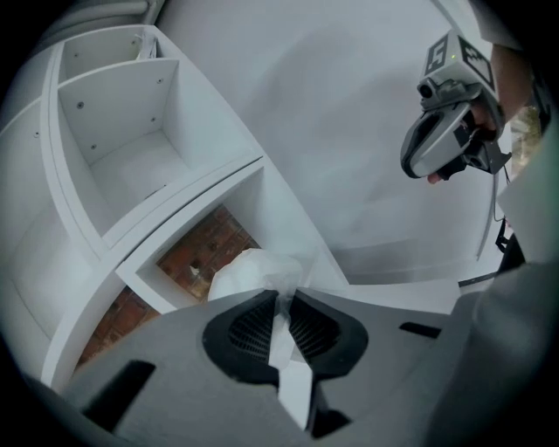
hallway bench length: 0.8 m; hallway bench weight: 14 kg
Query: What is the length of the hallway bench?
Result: The hallway bench is 0.8 m long.
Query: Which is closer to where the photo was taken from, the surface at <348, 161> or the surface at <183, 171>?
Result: the surface at <183, 171>
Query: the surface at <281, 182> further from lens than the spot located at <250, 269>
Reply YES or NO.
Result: YES
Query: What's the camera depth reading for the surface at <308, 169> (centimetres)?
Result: about 56.7 cm
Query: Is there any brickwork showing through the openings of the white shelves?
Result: Yes, reddish brick is visible through the lower openings.
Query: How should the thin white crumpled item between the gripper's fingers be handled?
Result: Grip it gently and avoid snagging it.
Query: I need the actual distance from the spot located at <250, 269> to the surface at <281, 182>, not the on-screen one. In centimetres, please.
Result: about 20.5 cm
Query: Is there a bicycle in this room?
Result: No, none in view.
